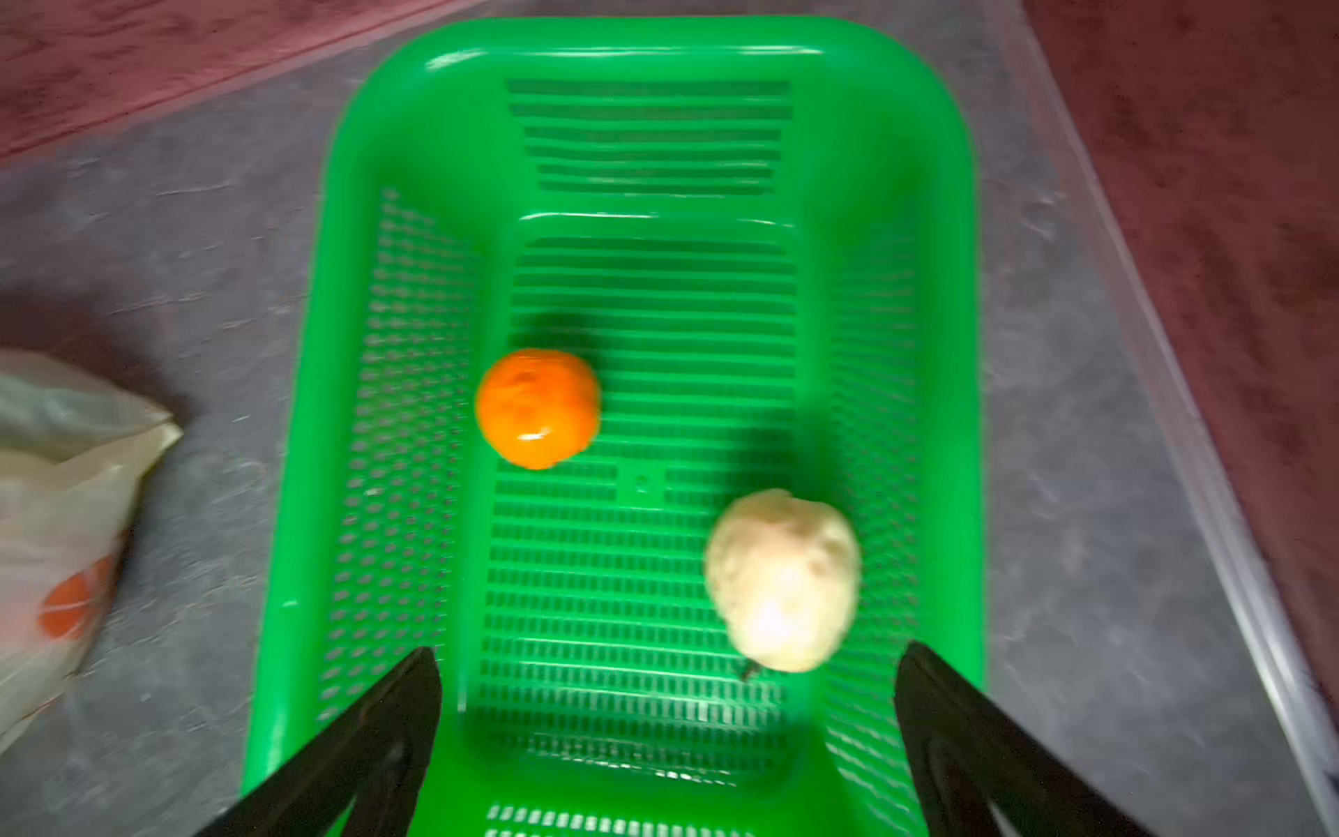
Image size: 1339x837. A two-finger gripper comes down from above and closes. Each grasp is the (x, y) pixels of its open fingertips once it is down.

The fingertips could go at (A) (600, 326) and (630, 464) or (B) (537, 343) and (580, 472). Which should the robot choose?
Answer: B

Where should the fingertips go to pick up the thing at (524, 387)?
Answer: [[523, 485], [573, 338]]

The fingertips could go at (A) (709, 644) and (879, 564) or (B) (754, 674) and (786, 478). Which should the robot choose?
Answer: B

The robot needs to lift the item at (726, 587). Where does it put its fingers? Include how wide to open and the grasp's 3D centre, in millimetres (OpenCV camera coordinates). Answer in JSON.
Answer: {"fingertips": [[757, 676], [810, 481]], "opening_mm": 88, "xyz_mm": [58, 75, 220]}

